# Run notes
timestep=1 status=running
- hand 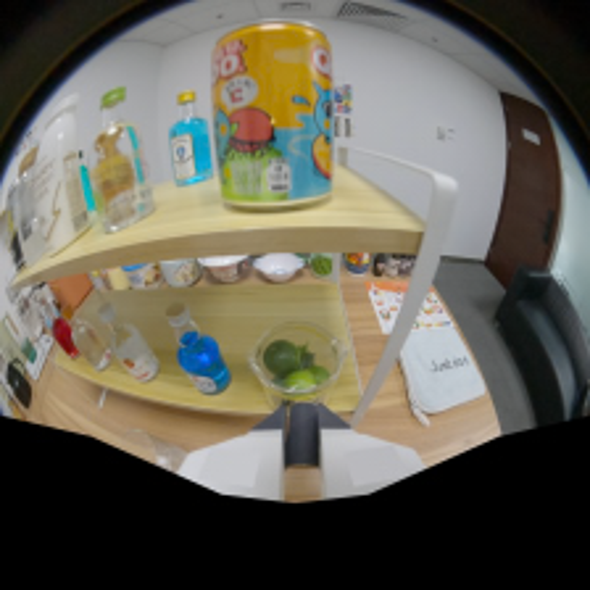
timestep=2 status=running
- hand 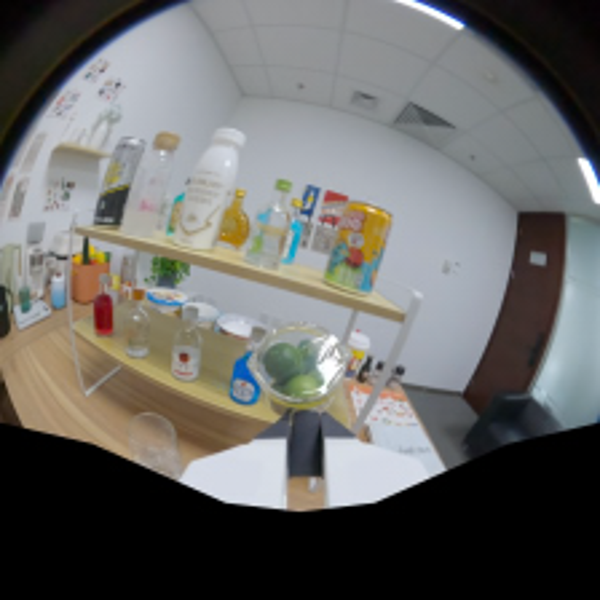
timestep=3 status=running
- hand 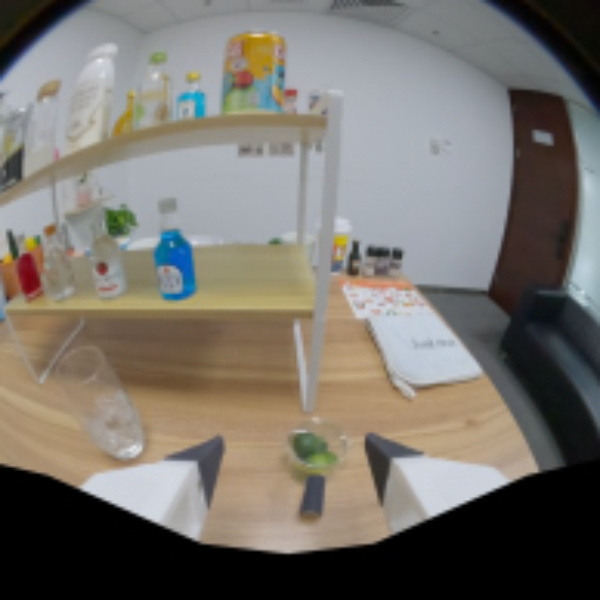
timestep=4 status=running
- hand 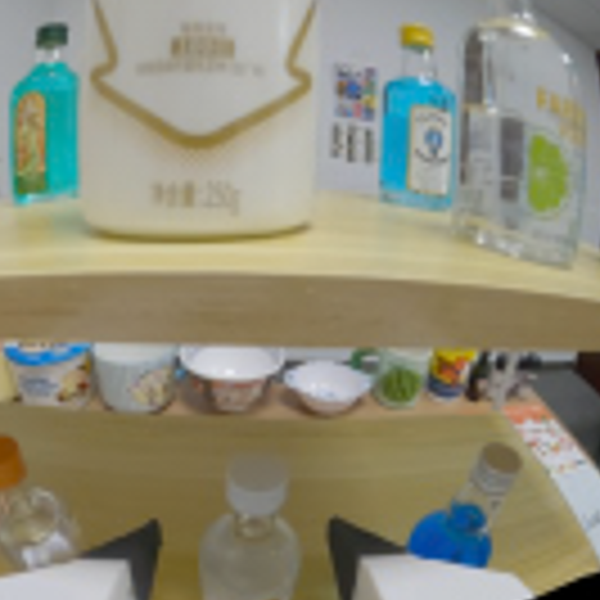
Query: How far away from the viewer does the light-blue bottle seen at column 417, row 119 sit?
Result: 6.3 inches
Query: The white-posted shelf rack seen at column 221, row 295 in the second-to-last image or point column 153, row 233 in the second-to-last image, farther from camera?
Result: Point column 153, row 233 in the second-to-last image
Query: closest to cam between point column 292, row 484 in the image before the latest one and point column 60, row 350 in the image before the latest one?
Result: Point column 292, row 484 in the image before the latest one
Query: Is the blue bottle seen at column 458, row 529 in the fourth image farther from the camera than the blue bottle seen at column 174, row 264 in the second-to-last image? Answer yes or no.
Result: No
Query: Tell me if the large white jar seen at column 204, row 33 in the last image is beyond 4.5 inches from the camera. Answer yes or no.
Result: No
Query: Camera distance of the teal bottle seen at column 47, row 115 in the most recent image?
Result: 5.5 inches
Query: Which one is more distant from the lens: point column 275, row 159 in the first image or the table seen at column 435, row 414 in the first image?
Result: The table seen at column 435, row 414 in the first image
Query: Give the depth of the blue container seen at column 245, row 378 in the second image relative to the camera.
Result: 10.1 inches
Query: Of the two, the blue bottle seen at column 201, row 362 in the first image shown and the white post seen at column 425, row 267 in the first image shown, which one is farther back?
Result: The blue bottle
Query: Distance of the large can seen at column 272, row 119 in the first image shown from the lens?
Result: 2.5 inches
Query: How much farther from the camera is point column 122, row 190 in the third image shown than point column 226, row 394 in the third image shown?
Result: 50.7 inches
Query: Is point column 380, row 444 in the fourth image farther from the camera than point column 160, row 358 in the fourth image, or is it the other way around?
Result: Point column 160, row 358 in the fourth image
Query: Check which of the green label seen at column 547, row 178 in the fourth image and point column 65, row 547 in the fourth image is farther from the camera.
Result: Point column 65, row 547 in the fourth image
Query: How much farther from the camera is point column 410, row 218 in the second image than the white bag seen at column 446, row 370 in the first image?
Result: 61.1 inches
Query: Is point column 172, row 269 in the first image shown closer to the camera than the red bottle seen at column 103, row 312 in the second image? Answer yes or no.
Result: No
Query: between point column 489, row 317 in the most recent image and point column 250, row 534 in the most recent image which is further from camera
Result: Point column 250, row 534 in the most recent image
